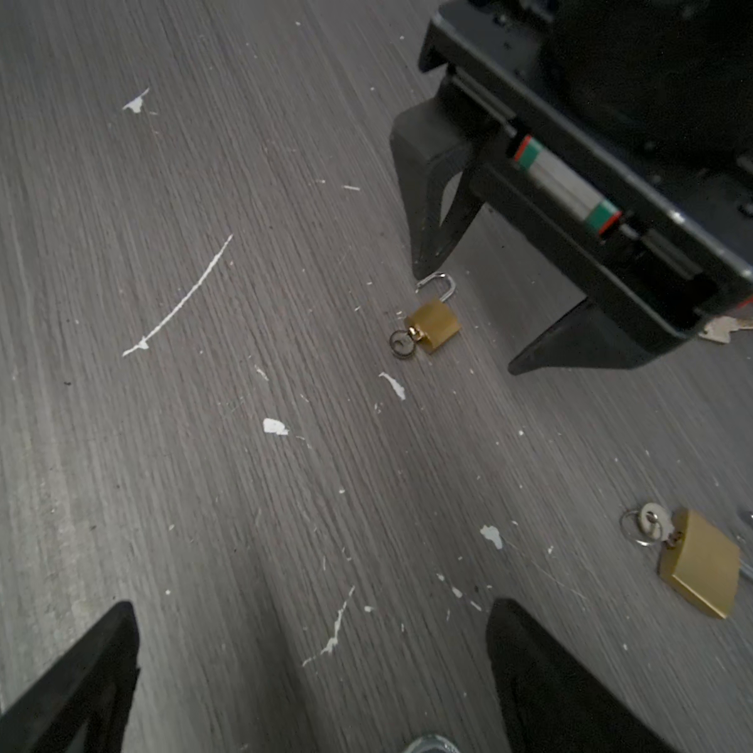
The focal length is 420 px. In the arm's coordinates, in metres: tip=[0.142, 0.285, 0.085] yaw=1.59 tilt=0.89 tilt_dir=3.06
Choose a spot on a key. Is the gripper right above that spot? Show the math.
Key: at (649, 522)
Going straight down, the gripper lands at: (288, 603)
Gap right in the image ≈ 0.169 m
Gap up in the image ≈ 0.031 m
Image right, in the arm's axes = (cos(yaw), sin(yaw)) = (cos(1.59), sin(1.59)) = (-0.019, 1.000)
Image up, in the arm's axes = (-sin(yaw), cos(yaw)) = (-1.000, -0.019)
Move = gap right × image right + gap up × image up = 0.169 × (-0.019, 1.000) + 0.031 × (-1.000, -0.019) = (-0.034, 0.168) m
Target = tip + move = (0.142, 0.285) + (-0.034, 0.168) = (0.108, 0.453) m
Distance to move = √((-0.034)² + 0.168²) = 0.171 m
Lined up (within 0.02 m)? 0.171 ≥ 0.02, so no
